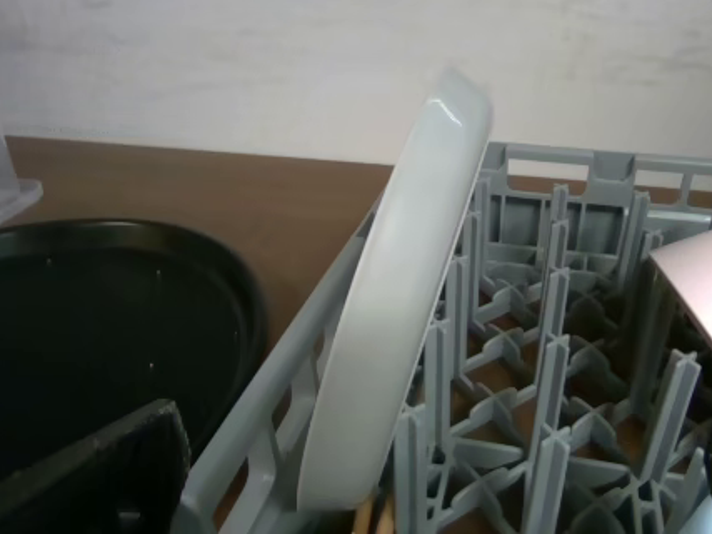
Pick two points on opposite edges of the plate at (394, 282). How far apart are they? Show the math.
Actual span ≈ 2.3 cm
Edges: (352, 281), (434, 308)
Span in the image = √((434 − 352)² + (308 − 281)²) = 86 px
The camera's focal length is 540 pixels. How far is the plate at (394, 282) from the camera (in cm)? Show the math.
Depth = focal length × actual span ÷ span in the image = 540 × 2.3 ÷ 86 = 14.4 cm
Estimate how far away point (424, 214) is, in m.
0.141
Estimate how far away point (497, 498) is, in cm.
25.8
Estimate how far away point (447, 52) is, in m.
0.585
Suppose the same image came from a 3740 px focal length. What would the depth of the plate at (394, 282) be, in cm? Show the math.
Depth = focal length × actual span ÷ span in the image = 3740 × 2.3 ÷ 86 = 100.0 cm
